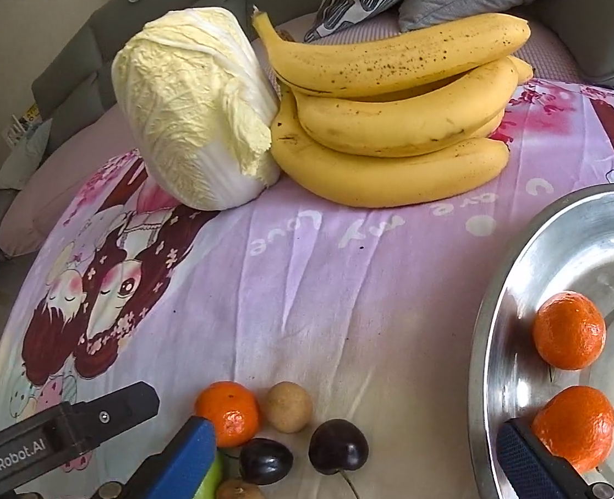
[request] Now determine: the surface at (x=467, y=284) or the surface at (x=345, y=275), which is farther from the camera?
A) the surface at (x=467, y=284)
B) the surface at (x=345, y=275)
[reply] B) the surface at (x=345, y=275)
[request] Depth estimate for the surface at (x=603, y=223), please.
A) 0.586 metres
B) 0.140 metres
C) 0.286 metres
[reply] B) 0.140 metres
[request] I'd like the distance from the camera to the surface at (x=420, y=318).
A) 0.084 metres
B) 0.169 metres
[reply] B) 0.169 metres
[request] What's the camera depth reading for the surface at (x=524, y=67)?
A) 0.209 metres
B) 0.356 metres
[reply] A) 0.209 metres
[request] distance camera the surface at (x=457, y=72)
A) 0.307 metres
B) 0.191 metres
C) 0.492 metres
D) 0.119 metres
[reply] B) 0.191 metres
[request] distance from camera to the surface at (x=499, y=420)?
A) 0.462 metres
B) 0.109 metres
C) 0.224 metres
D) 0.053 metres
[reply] B) 0.109 metres
